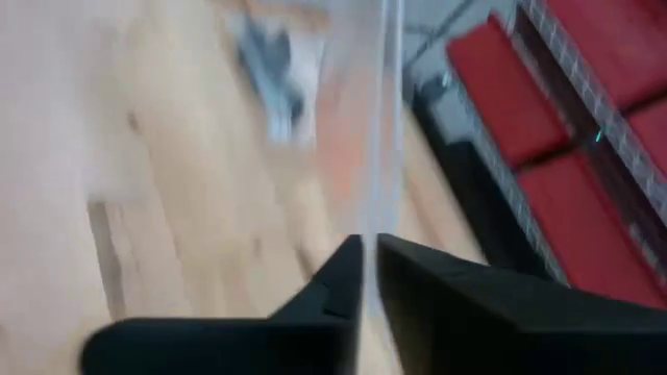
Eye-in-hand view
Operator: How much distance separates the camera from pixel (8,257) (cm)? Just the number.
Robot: 18.9
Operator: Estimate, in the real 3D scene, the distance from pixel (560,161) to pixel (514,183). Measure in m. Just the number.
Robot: 0.154
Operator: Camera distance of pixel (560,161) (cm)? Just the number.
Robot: 111.3
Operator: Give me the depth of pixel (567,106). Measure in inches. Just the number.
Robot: 43.3
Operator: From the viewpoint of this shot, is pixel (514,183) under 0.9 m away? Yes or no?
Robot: No.
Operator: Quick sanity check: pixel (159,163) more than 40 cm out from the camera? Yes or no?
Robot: No.
